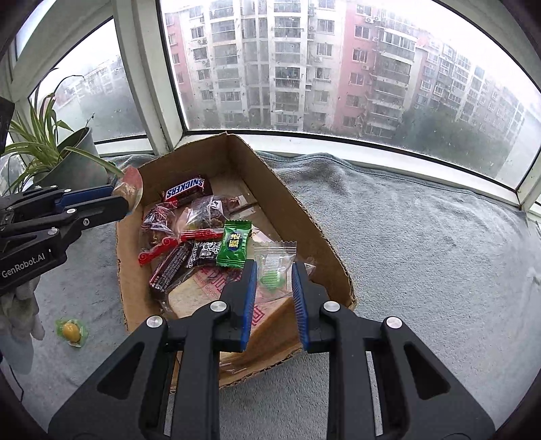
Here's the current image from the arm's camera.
Which object, the green sweet located at x=272, y=270 or the open cardboard box located at x=304, y=216, has more distance to the camera?
Answer:
the open cardboard box
How far off is the green candy located at x=233, y=244 from whoever took this picture? [centimeters]
Answer:
17.2 cm
Please work out how wide the green candy located at x=233, y=244 is. [centimeters]
Answer:
2.1 cm
Find the depth of the grey blanket located at x=422, y=244. [centimeters]
Answer:
22.0 cm
